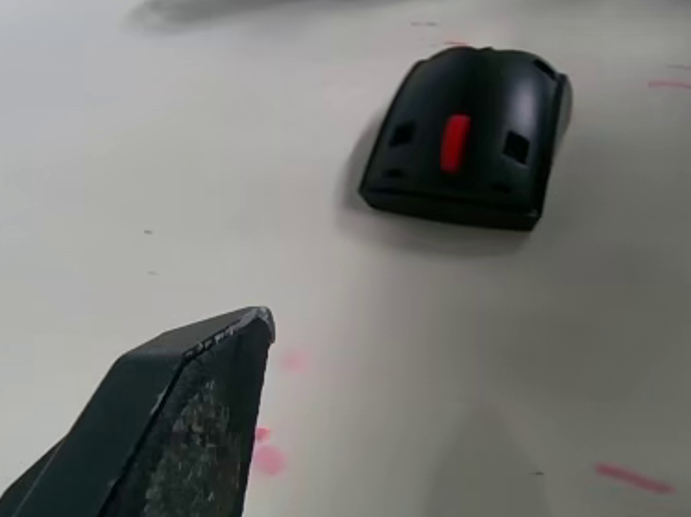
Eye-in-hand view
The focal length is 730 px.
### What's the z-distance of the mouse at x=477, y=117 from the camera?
approximately 23.2cm

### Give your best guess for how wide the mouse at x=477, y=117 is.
approximately 5.8cm

